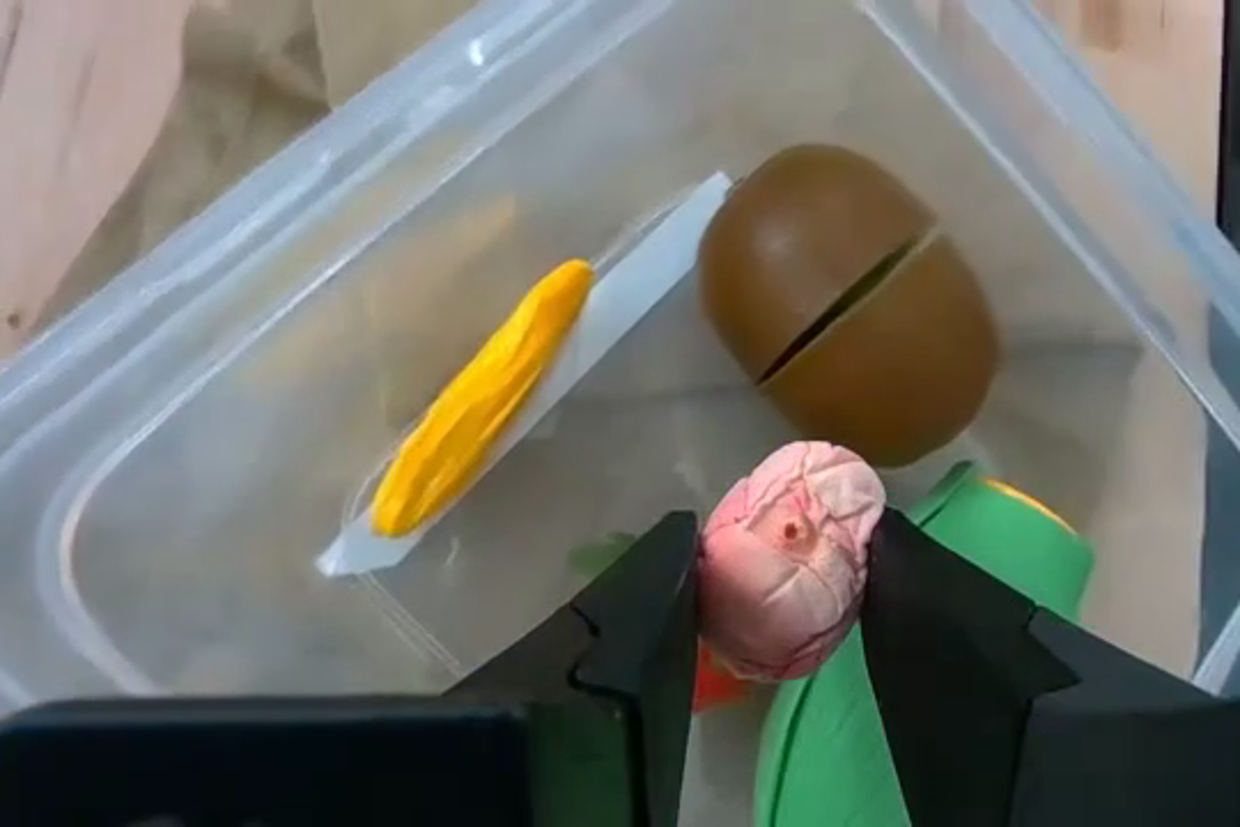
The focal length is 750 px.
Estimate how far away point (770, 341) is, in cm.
14.2
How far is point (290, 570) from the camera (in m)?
0.147
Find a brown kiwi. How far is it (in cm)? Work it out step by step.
Position in the image: (841, 295)
Edge pixels: (751, 176), (949, 440)
Size in pixels = sqrt((949 - 751)^2 + (440 - 176)^2) = 330 px
True size: about 6.5 cm
Depth = focal length * true size / size in pixels = 750 * 6.5 / 330 = 14.8 cm
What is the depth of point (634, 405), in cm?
16.4
